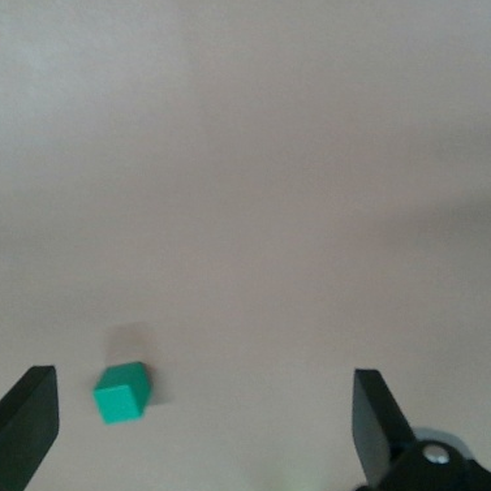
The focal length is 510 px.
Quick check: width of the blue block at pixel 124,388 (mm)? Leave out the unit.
67
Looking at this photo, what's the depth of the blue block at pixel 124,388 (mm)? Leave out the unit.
596
